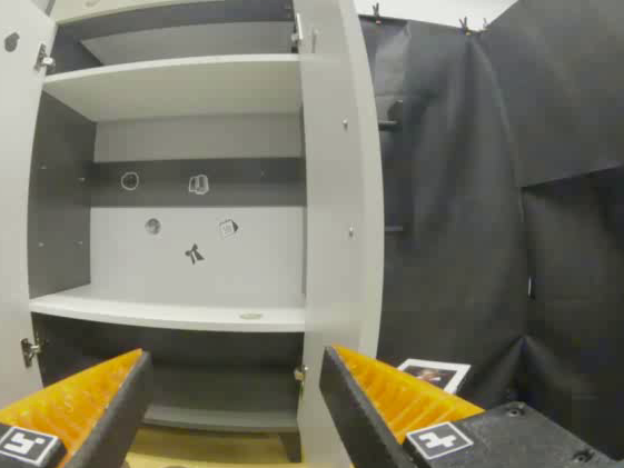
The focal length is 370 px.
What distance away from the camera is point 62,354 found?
0.53 m

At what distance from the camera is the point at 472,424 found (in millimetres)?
79

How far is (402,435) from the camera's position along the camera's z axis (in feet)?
0.29

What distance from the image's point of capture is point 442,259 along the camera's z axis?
108.2 centimetres

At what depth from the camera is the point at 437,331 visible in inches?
43.00

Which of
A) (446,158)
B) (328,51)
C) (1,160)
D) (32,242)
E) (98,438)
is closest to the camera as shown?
(98,438)

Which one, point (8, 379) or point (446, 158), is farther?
point (446, 158)

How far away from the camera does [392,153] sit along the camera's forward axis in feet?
3.47

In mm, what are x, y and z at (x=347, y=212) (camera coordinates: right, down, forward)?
(29, -19, 288)

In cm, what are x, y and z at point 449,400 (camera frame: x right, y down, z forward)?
(4.9, 6.2, 10.0)

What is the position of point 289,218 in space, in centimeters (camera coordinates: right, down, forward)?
(-4.7, -3.8, 76.8)

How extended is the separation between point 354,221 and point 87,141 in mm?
705

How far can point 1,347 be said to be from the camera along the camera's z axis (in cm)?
35.1

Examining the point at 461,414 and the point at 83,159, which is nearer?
the point at 461,414

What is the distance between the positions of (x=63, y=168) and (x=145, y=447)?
64.2 cm

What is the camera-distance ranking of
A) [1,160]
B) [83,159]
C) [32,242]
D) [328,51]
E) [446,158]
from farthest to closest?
[446,158], [83,159], [32,242], [1,160], [328,51]

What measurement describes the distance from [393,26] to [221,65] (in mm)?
929

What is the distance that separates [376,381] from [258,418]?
0.47m

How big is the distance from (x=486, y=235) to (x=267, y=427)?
935 mm

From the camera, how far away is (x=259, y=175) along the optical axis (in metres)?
0.76

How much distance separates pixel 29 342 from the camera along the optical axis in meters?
0.42

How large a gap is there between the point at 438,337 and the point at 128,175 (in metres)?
1.07

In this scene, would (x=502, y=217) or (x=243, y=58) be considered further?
(x=502, y=217)
